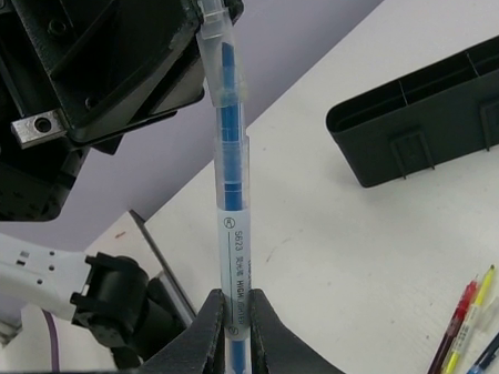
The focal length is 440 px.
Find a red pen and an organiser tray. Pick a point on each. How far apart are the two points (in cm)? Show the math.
Red pen: at (456, 321), depth ~ 39.1 cm
Organiser tray: at (456, 104), depth ~ 43.7 cm
Difference across the image ~ 21.1 cm
Depth difference = 43.7 - 39.1 = 4.6 cm
Total distance = sqrt(difference across the image**2 + depth difference**2) = sqrt(21.1**2 + 4.6**2) = 21.6 cm
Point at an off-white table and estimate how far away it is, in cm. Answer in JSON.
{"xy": [345, 265], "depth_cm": 49.4}
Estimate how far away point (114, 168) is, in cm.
73.3
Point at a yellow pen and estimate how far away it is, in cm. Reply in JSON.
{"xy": [476, 307], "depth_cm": 38.9}
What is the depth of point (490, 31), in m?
0.580
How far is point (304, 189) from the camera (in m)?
0.598
